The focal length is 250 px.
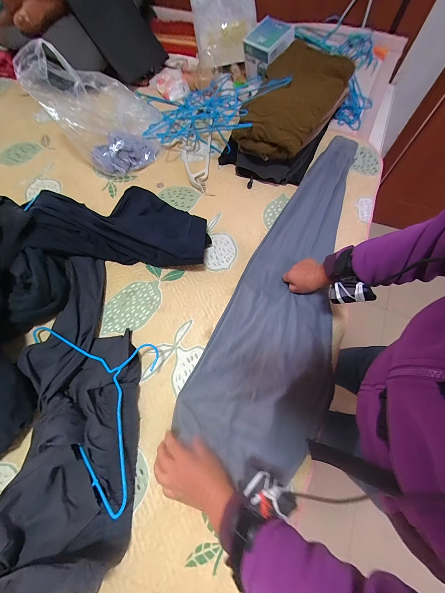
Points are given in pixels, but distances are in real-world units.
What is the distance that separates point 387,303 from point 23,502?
111.3cm

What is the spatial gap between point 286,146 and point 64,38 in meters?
0.884

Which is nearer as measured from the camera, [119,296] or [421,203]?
[119,296]

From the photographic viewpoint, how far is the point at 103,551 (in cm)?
41.5

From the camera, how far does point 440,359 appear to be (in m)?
0.201

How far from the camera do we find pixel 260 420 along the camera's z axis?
1.573ft

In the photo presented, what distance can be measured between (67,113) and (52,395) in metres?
0.769

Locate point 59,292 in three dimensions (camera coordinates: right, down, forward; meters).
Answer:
(-0.376, -0.008, 0.566)

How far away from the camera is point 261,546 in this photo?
0.289m

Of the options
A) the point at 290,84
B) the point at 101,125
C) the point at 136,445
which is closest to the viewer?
the point at 136,445

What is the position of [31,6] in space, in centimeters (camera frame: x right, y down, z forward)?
(-60.0, -91.2, 77.1)

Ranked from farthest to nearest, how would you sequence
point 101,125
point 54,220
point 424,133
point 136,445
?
point 424,133
point 101,125
point 54,220
point 136,445

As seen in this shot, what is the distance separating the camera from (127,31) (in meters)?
0.988

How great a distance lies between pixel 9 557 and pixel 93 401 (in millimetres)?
241

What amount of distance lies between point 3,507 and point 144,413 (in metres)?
0.246

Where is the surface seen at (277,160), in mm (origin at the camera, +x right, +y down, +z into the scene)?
(161, -396, 716)

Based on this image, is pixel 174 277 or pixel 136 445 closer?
pixel 136 445

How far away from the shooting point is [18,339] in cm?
58.8

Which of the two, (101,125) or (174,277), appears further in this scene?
(101,125)

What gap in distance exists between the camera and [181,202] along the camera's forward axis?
2.469 feet

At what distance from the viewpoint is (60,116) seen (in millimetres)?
670

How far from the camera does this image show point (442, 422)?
18.1cm

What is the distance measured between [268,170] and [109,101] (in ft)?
1.802
